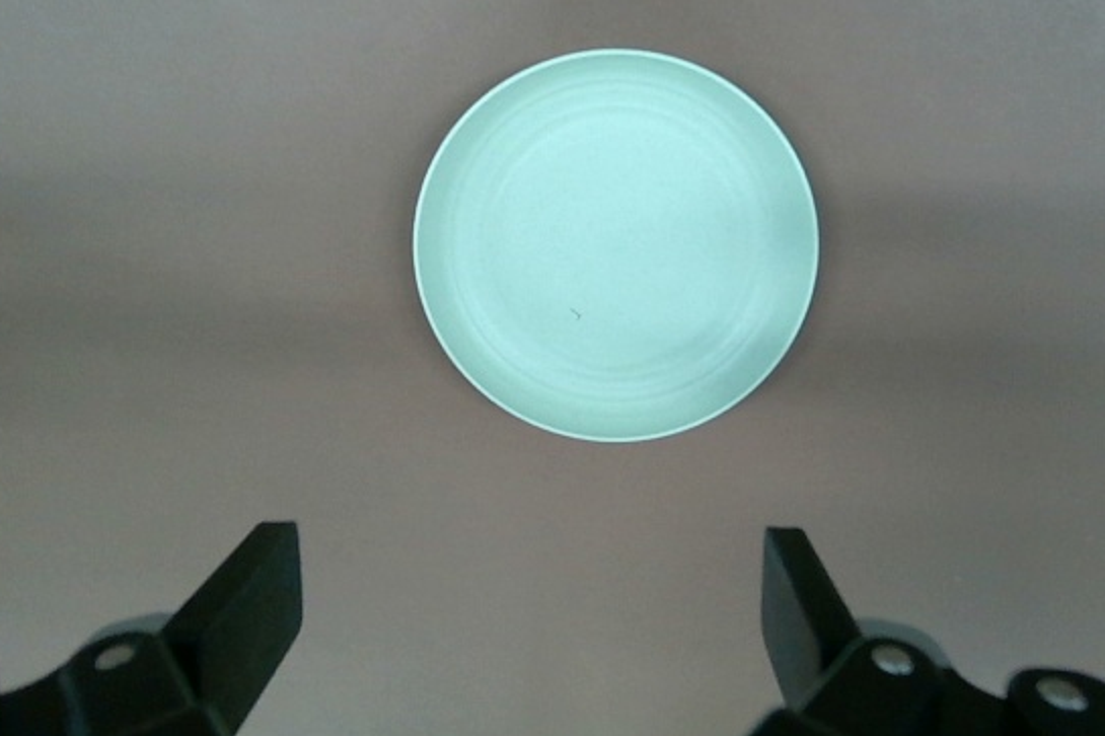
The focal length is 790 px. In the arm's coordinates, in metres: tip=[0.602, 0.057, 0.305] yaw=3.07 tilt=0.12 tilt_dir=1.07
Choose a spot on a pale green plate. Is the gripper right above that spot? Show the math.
Pale green plate: at (615, 215)
Going straight down, the gripper lands at: (593, 245)
Gap right in the picture ≈ 0.013 m
Gap up in the picture ≈ 0.018 m
Picture right, in the arm's axes = (cos(yaw), sin(yaw)) = (cos(3.07), sin(3.07)) = (-0.997, 0.072)
Picture up, in the arm's axes = (-sin(yaw), cos(yaw)) = (-0.072, -0.997)
Move = gap right × picture right + gap up × picture up = 0.013 × (-0.997, 0.072) + 0.018 × (-0.072, -0.997) = (-0.014, -0.017) m
Target = tip + move = (0.602, 0.057) + (-0.014, -0.017) = (0.588, 0.040) m
Length of the move = √((-0.014)² + (-0.017)²) = 0.022 m
Lined up (within 0.02 m)? 0.022 ≥ 0.02, so no
